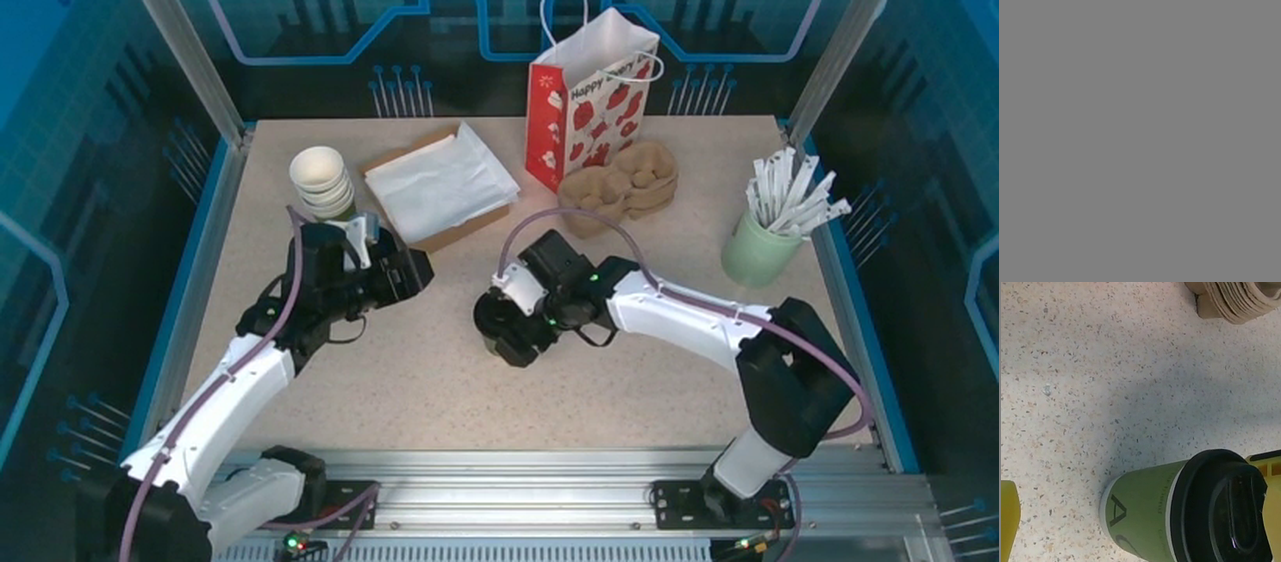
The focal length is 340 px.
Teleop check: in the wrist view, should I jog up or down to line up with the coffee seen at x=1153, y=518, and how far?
Looks like 0.106 m down.
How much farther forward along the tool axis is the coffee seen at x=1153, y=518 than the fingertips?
Still 0.082 m.
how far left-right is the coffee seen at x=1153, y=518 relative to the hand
Looks like 0.009 m to the right.
